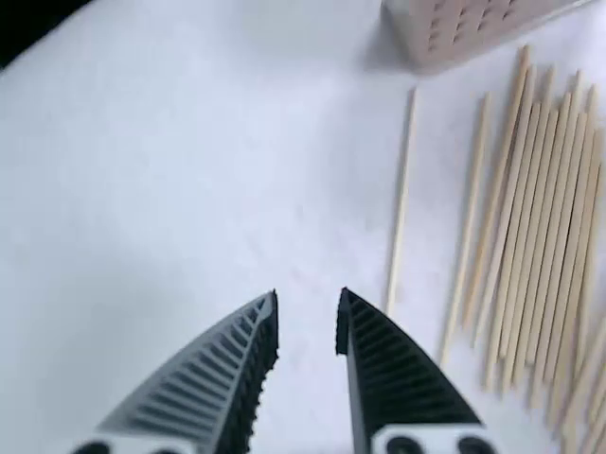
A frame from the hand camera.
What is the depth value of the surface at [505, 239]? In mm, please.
I'd estimate 289 mm.

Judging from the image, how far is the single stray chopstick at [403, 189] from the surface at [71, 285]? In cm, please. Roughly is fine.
My estimate is 29 cm.

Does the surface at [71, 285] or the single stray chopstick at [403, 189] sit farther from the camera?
It's the surface at [71, 285].

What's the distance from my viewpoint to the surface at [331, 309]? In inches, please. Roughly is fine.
The depth is 12 in.

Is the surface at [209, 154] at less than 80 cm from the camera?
yes

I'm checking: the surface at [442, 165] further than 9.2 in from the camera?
yes

